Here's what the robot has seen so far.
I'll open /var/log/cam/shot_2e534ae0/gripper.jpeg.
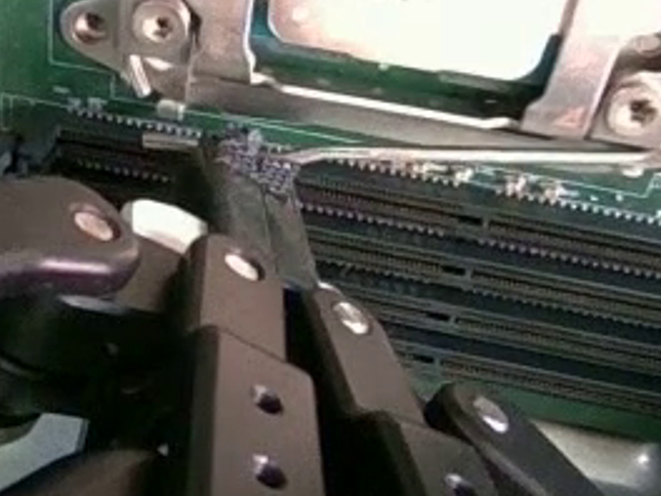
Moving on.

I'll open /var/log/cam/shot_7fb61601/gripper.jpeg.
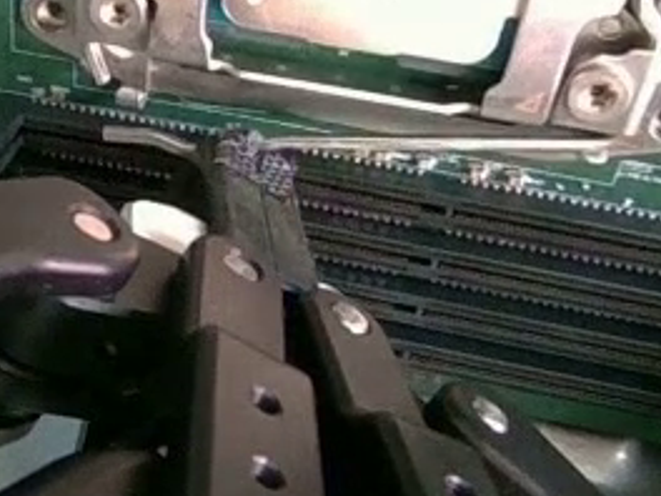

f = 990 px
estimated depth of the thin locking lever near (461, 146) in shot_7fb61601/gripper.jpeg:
6.1 inches.
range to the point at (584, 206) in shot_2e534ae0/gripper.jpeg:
6.5 inches.
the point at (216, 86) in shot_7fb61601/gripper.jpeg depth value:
6.0 inches.
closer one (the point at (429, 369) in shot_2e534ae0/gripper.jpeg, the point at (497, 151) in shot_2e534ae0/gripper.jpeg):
The point at (497, 151) in shot_2e534ae0/gripper.jpeg.
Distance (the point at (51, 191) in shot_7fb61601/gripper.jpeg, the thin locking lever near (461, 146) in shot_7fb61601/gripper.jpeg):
2.7 inches.
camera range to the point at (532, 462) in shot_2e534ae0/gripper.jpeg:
4.6 inches.
